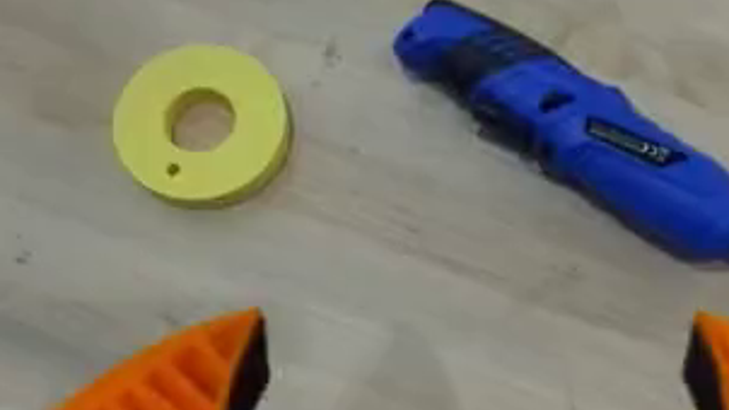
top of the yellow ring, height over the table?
16 mm

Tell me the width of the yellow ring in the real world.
90 mm

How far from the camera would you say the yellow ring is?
454 mm

